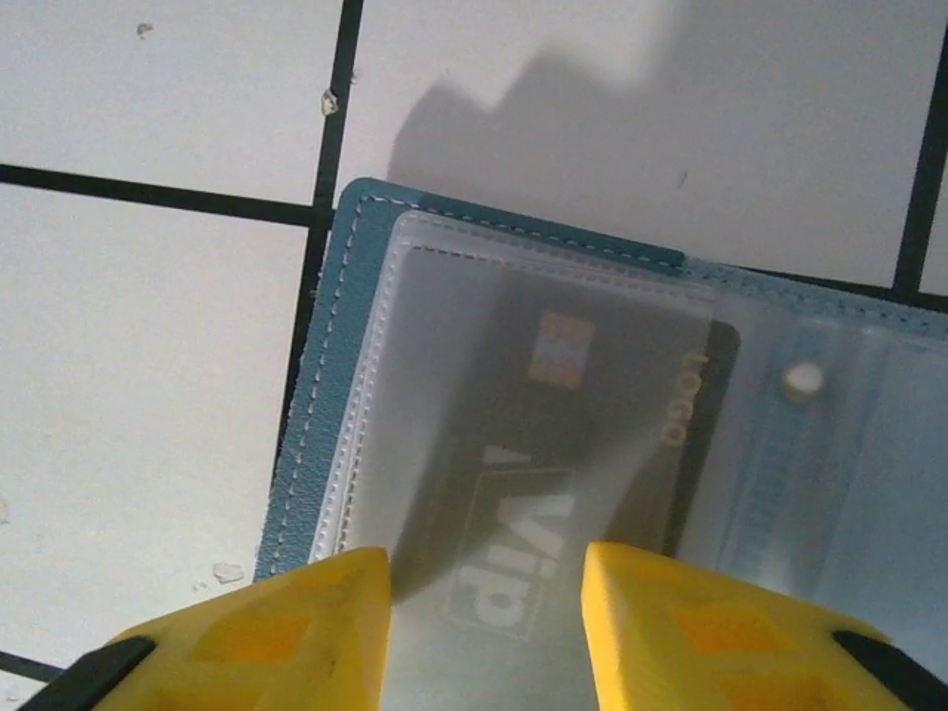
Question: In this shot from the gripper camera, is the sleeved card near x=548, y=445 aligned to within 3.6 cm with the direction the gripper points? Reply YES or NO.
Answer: YES

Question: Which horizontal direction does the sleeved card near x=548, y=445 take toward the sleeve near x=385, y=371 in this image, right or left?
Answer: left

